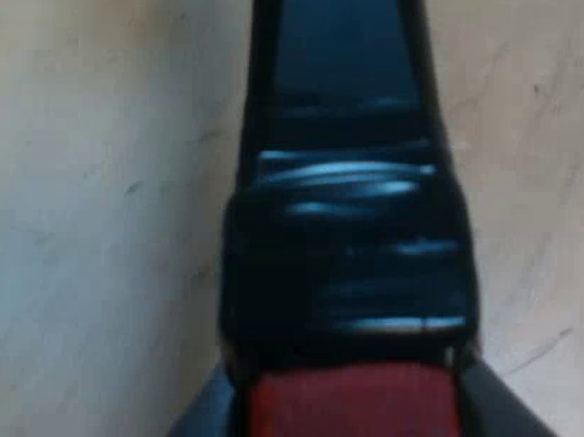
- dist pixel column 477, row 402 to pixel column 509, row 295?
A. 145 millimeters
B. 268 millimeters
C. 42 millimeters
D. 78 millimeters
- A
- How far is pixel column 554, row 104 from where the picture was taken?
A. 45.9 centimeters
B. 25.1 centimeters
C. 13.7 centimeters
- B
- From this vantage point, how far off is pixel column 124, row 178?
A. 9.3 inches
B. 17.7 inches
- A
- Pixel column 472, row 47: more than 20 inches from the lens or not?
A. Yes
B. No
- B
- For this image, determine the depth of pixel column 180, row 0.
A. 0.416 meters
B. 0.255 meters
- B
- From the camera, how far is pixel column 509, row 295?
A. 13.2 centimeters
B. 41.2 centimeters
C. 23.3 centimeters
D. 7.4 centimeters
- C
